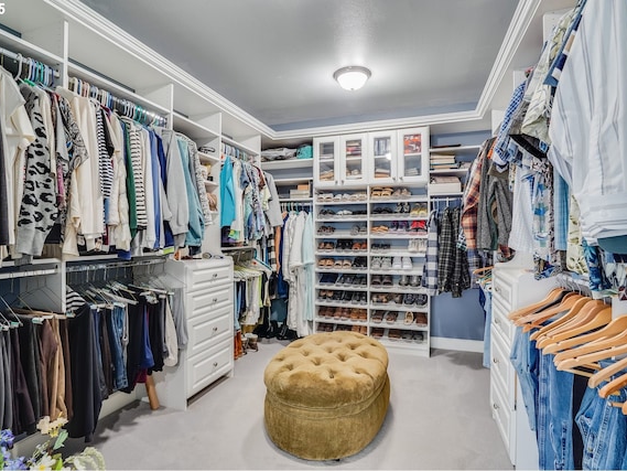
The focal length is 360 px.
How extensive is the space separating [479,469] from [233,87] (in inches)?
135

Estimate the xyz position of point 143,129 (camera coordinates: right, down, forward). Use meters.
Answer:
(-1.03, -0.64, 2.17)

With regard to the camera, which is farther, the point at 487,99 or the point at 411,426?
the point at 487,99

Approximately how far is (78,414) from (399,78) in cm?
333

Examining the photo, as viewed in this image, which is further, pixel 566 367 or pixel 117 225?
pixel 117 225

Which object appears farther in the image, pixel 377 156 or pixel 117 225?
pixel 377 156

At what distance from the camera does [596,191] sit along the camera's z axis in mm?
720

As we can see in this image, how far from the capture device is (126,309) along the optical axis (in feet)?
6.86

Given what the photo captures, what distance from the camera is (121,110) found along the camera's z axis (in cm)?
224

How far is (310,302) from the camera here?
4031 mm

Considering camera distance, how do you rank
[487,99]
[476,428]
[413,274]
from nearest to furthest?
[476,428], [487,99], [413,274]

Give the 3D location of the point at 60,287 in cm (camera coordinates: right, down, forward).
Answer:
(-125, 26, 176)

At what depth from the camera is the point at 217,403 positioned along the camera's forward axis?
2563 millimetres

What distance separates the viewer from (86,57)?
7.09ft

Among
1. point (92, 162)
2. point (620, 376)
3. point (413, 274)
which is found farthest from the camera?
point (413, 274)

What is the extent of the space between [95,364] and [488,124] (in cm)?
374

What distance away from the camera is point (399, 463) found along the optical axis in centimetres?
190

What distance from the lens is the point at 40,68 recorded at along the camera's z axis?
1.69m

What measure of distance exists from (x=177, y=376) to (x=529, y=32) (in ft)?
9.62

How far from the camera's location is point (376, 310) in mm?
3956

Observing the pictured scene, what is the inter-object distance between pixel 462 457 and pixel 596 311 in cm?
117

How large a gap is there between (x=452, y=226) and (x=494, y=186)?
1.36m

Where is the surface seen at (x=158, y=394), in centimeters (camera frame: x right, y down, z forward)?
(-109, 112, 252)
